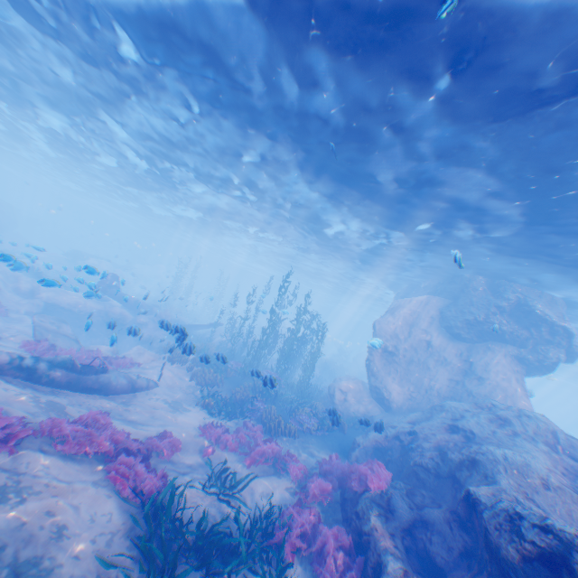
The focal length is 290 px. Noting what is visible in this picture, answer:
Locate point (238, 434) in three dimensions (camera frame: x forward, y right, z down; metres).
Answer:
(11.59, -2.01, 5.85)

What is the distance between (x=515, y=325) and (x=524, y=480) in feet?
40.0

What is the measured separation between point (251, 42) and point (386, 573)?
14076 millimetres

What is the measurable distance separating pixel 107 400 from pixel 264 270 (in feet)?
168

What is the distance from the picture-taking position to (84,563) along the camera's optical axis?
5.20 meters

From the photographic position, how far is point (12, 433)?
651cm

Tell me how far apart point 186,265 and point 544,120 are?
39.2m

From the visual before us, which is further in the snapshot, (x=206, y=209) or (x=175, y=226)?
(x=175, y=226)

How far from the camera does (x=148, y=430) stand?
10.4m

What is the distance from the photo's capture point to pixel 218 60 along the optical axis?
9.80 meters

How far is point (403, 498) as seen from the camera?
838cm

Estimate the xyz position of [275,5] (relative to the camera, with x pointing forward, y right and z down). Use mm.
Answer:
(7336, -355, -7187)

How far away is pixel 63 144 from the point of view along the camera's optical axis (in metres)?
26.8

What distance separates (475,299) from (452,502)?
1376cm

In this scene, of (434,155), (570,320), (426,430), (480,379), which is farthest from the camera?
(570,320)

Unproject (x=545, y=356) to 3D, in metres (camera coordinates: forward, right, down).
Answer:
(16.77, 14.85, 3.90)

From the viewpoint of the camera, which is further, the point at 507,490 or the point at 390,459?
the point at 390,459

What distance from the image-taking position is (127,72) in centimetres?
1242

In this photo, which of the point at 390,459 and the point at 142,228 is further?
the point at 142,228

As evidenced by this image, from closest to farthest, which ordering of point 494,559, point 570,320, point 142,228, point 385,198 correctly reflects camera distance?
point 494,559, point 385,198, point 570,320, point 142,228

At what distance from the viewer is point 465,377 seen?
17156 millimetres

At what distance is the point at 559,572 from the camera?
491 cm

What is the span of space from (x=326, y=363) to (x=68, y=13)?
32237 millimetres
